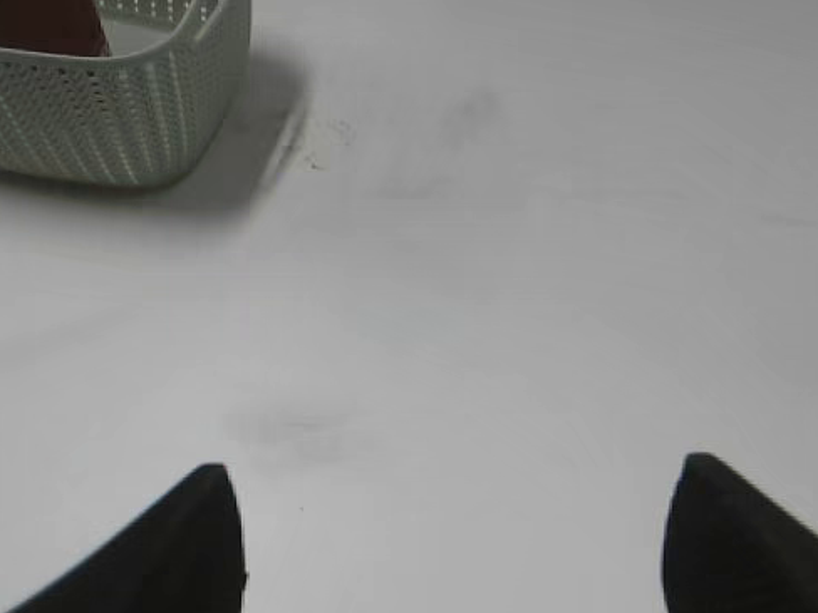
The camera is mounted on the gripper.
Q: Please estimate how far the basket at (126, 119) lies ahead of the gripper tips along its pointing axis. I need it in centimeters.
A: 27.3
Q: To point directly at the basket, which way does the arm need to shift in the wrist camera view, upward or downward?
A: up
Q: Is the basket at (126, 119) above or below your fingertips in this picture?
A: above
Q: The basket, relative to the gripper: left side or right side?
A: left
